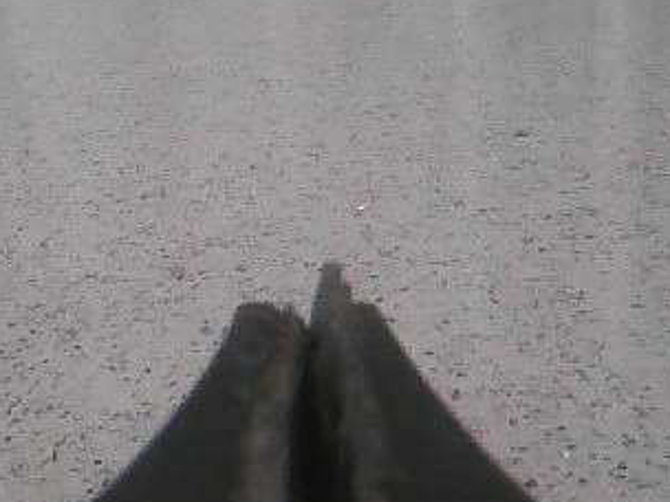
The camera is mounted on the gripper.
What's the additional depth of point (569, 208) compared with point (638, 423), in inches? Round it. 4
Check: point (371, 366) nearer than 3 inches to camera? no
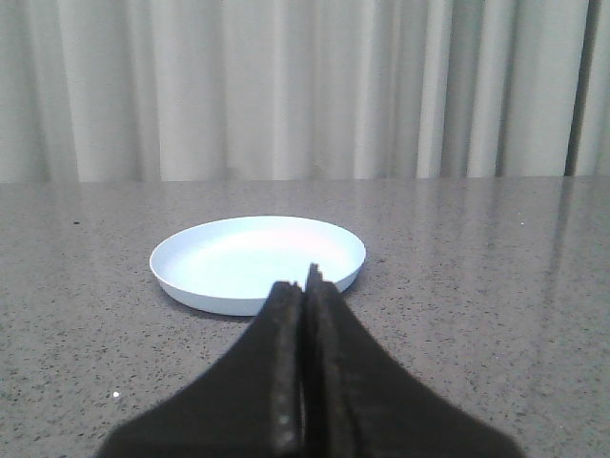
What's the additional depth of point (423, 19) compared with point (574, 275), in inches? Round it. 12
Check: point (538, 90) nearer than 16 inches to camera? no
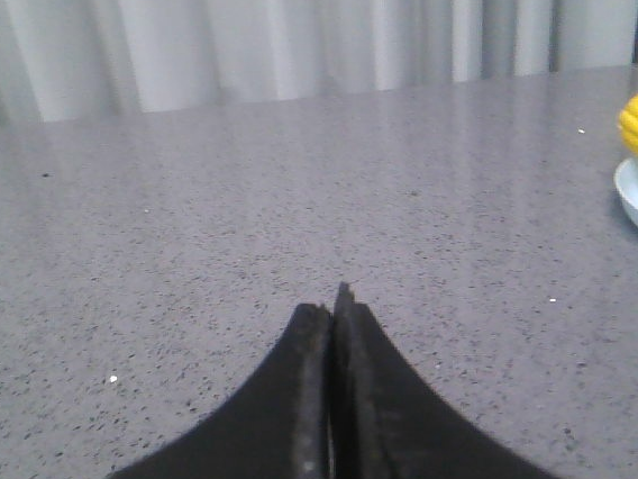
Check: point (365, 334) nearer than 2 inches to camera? no
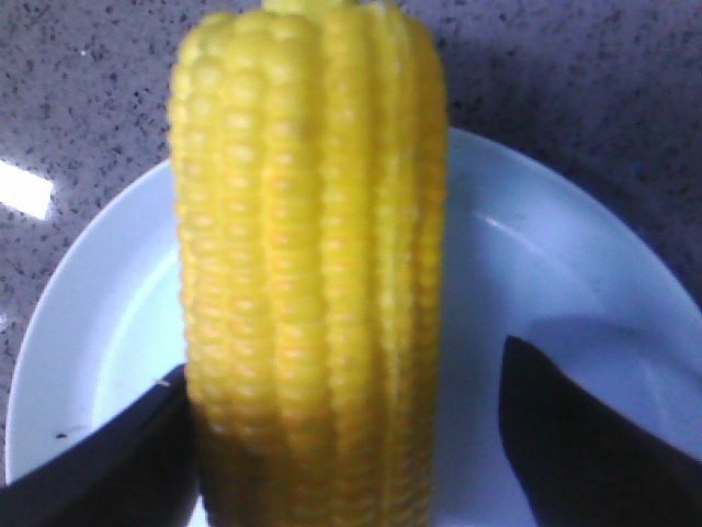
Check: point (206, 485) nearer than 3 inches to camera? no
